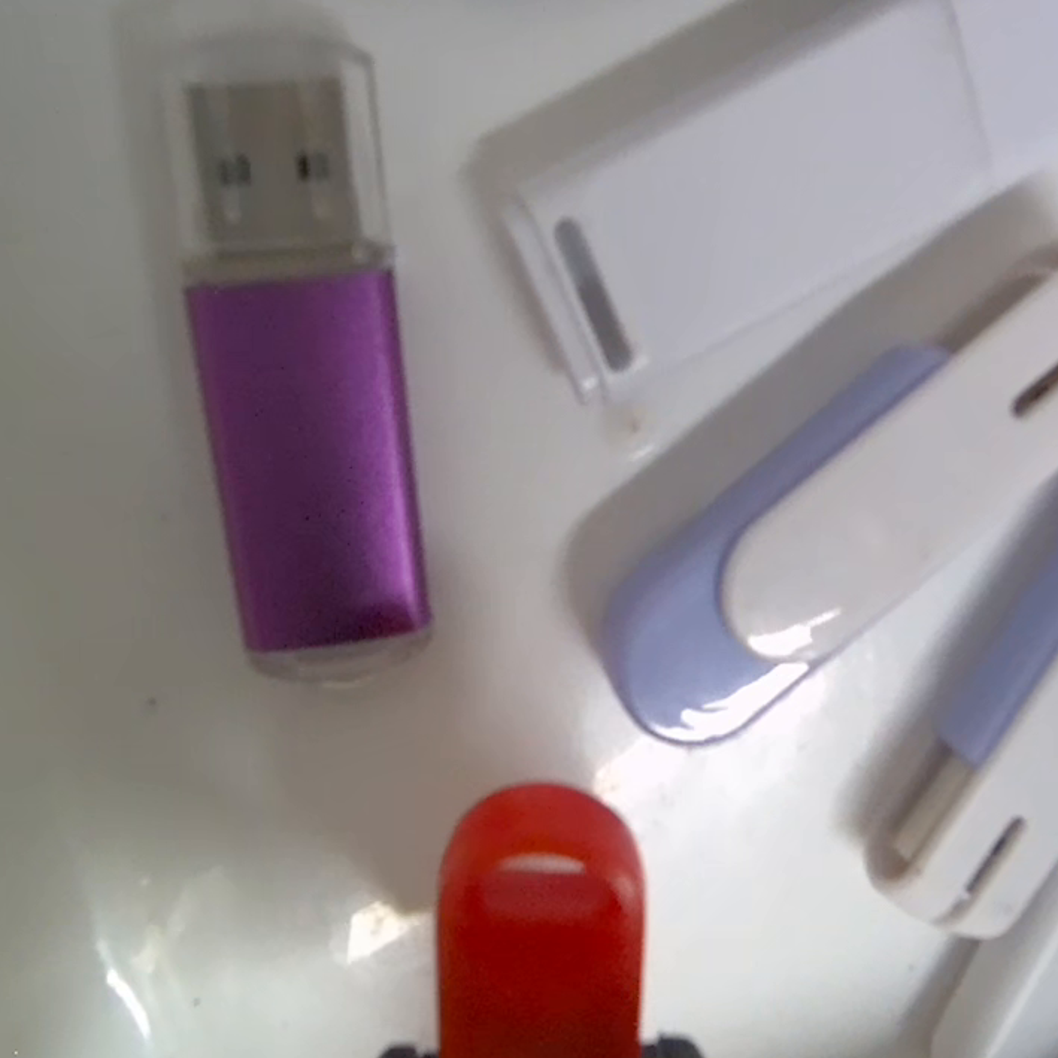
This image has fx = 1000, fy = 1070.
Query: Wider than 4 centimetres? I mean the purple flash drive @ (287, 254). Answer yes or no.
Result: No.
